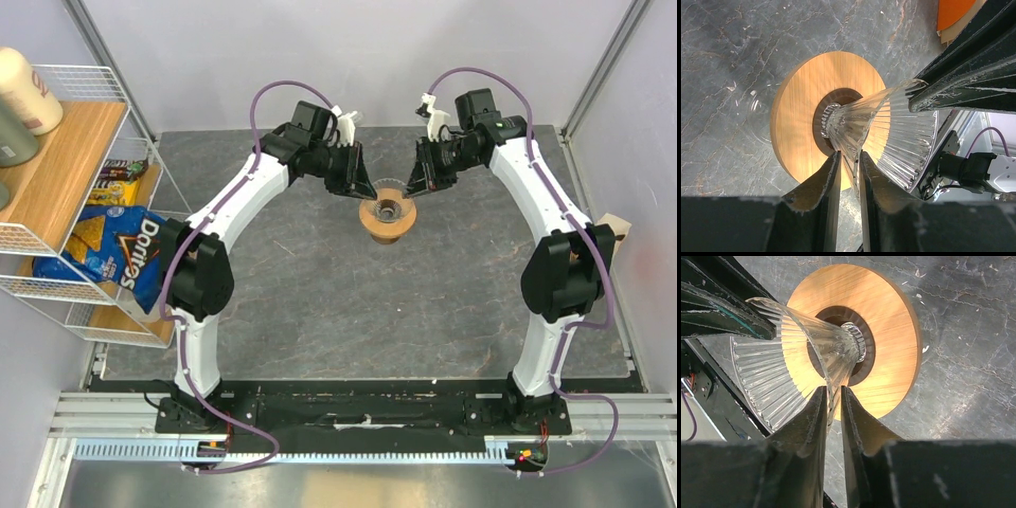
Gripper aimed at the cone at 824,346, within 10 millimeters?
no
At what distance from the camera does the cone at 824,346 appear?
~144 millimeters
